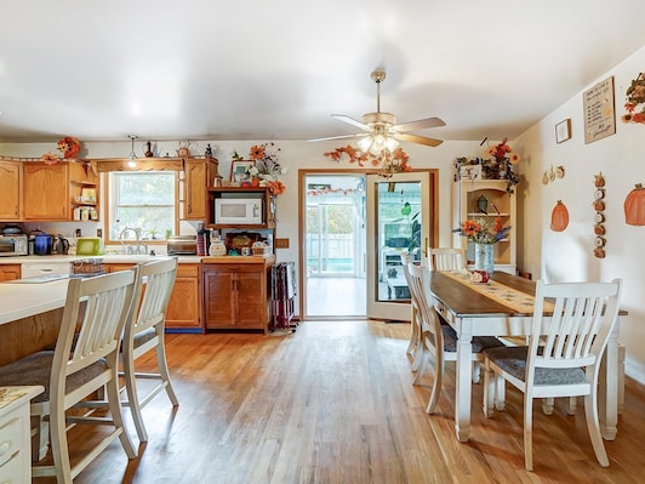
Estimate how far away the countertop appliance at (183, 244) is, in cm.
428.1
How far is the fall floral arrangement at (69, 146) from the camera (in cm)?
430.1
